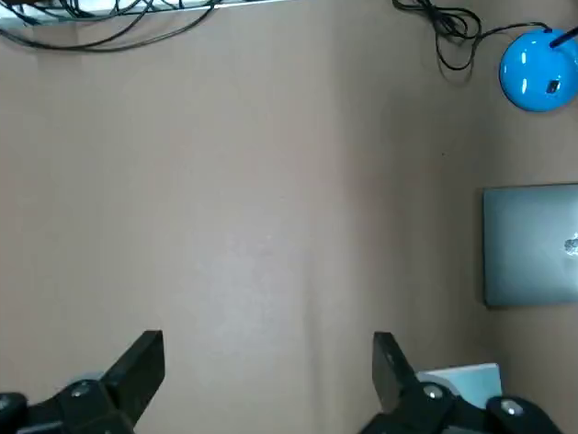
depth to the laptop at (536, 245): 631 mm.
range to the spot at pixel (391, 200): 647 mm.
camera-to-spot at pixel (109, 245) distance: 673 mm.
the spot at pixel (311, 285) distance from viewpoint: 660 mm.
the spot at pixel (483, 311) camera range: 648 mm.
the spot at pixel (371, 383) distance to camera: 662 mm.
